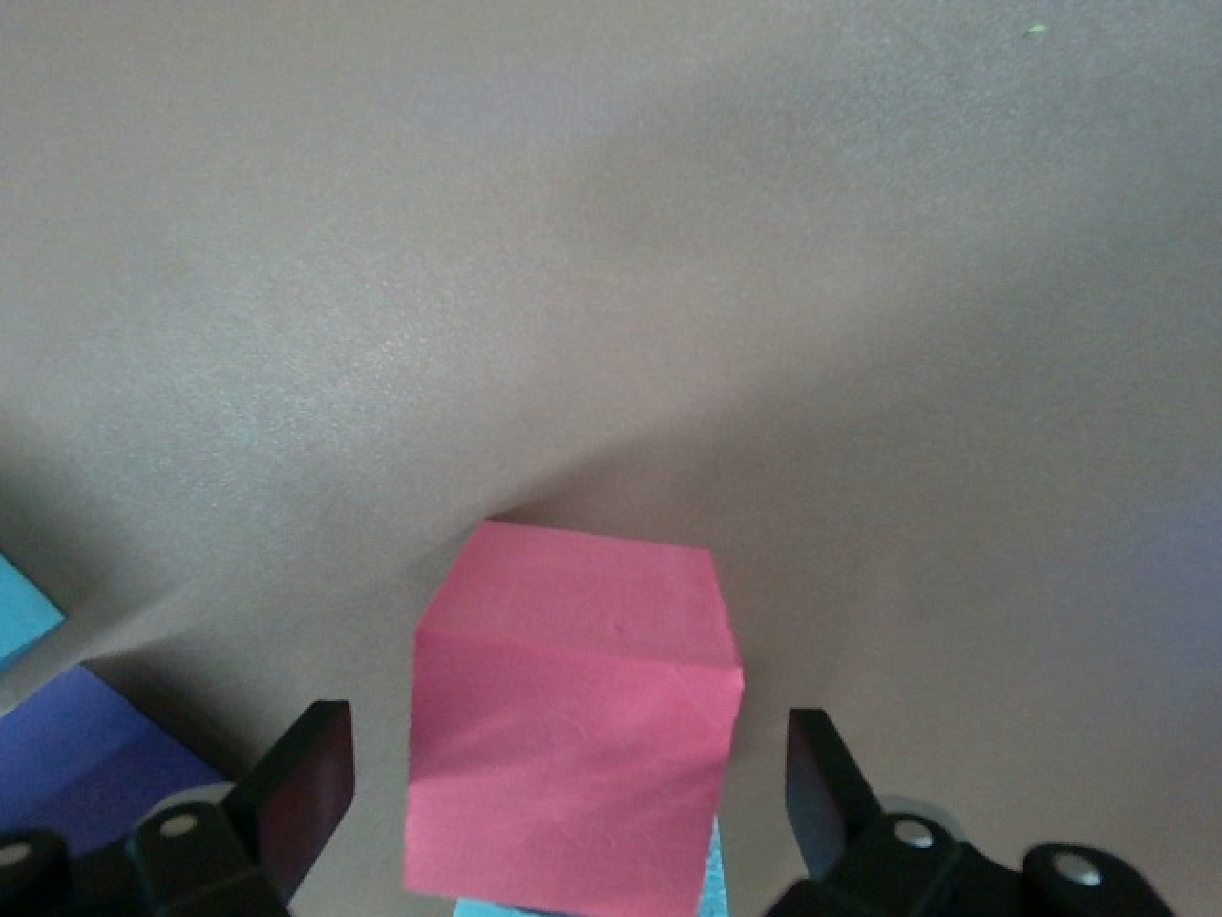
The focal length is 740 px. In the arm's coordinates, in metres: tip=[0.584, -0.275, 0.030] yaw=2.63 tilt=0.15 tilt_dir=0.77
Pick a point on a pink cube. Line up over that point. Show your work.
Pink cube: at (575, 734)
Spot straight below the gripper: (570, 746)
Offset right in the image ≈ 0.004 m
Offset up in the image ≈ 0.019 m
Image right, in the arm's axes = (cos(yaw), sin(yaw)) = (cos(2.63), sin(2.63)) = (-0.872, 0.490)
Image up, in the arm's axes = (-sin(yaw), cos(yaw)) = (-0.490, -0.872)
Move = offset right × image right + offset up × image up = 0.004 × (-0.872, 0.490) + 0.019 × (-0.490, -0.872) = (-0.013, -0.015) m
Goal = tip + move = (0.584, -0.275) + (-0.013, -0.015) = (0.571, -0.290) m
Length of the move = √((-0.013)² + (-0.015)²) = 0.01985 m
Lined up to begin with (within 0.02 m)? 0.01985 < 0.02, so yes
